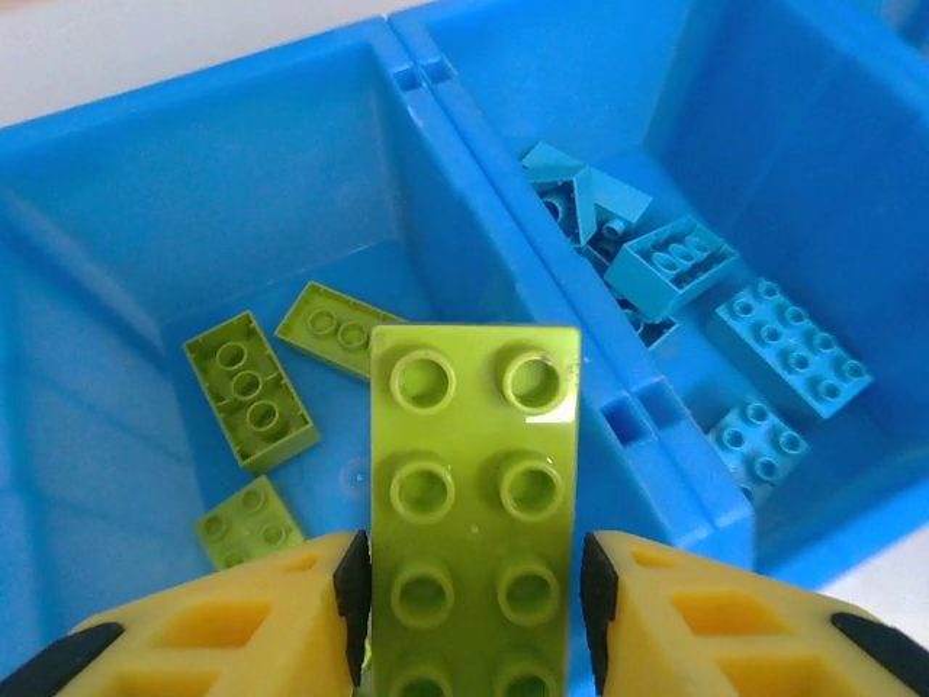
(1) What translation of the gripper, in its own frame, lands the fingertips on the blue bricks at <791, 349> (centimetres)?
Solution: Right: 14 cm, down: 4 cm, forward: 15 cm
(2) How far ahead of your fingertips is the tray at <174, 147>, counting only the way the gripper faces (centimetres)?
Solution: 14 cm
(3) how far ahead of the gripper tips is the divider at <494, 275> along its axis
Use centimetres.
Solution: 9 cm
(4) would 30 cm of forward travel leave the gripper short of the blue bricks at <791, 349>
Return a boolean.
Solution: False
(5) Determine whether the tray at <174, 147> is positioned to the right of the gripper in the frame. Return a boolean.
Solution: False
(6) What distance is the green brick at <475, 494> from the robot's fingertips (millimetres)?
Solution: 14 mm
